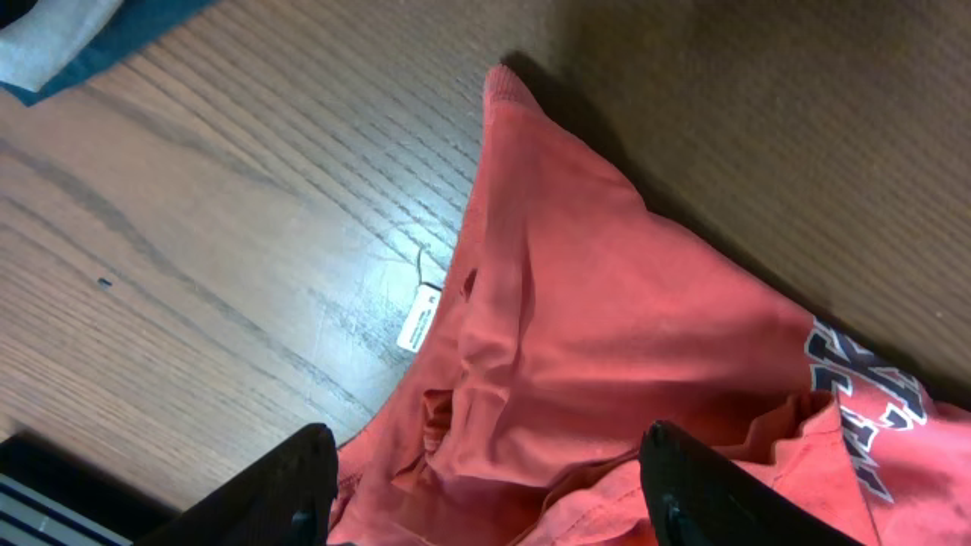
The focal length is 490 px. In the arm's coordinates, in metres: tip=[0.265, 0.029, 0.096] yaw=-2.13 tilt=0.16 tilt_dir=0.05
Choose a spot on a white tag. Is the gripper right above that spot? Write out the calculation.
White tag: pixel (416, 326)
Going straight down, the gripper lands at: (508, 300)
Error right in the picture ≈ -0.041 m
Error up in the picture ≈ -0.027 m
Picture right, in the arm's axes = (cos(yaw), sin(yaw)) = (cos(-2.13), sin(-2.13)) = (-0.531, -0.848)
Picture up, in the arm's axes = (-sin(yaw), cos(yaw)) = (0.848, -0.531)
Move = error right * picture right + error up * picture up = -0.041 * (-0.531, -0.848) + (-0.027) * (0.848, -0.531) = (-0.001, 0.049) m
Target = tip + move = (0.265, 0.029) + (-0.001, 0.049) = (0.264, 0.078) m
Distance to move = sqrt((-0.001)^2 + 0.049^2) = 0.049 m
Lined up (within 0.02 m)? 0.049 >= 0.02, so no
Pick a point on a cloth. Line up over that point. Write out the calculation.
Cloth: pixel (609, 331)
Going straight down, the gripper lands at: (508, 300)
Error right in the picture ≈ 0.036 m
Error up in the picture ≈ -0.015 m
Picture right, in the arm's axes = (cos(yaw), sin(yaw)) = (cos(-2.13), sin(-2.13)) = (-0.531, -0.848)
Picture up, in the arm's axes = (-sin(yaw), cos(yaw)) = (0.848, -0.531)
Move = error right * picture right + error up * picture up = 0.036 * (-0.531, -0.848) + (-0.015) * (0.848, -0.531) = (-0.032, -0.023) m
Target = tip + move = (0.265, 0.029) + (-0.032, -0.023) = (0.233, 0.006) m
Distance to move = sqrt((-0.032)^2 + (-0.023)^2) = 0.039 m
Already lined up (within 0.02 m)? 0.039 >= 0.02, so no
